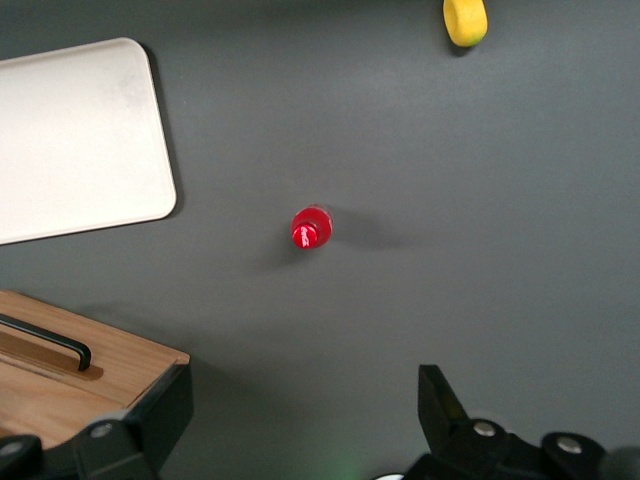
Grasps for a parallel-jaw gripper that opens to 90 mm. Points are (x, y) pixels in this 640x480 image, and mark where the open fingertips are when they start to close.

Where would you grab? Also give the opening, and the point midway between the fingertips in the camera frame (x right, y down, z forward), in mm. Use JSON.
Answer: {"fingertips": [[273, 227], [340, 230]], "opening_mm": 78, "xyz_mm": [-20, -14, 453]}

